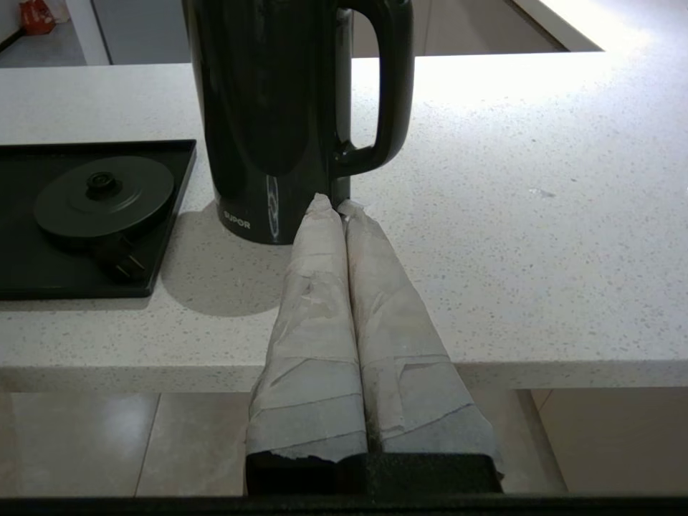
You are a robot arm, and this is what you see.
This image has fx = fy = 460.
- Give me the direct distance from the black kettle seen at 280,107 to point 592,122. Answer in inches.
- 17.5 inches.
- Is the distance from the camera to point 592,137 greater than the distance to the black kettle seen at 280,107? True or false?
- True.
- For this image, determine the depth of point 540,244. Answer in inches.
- 17.3 inches.
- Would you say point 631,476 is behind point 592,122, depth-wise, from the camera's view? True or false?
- True.
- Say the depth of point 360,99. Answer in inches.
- 25.6 inches.
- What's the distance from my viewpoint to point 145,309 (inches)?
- 14.5 inches.
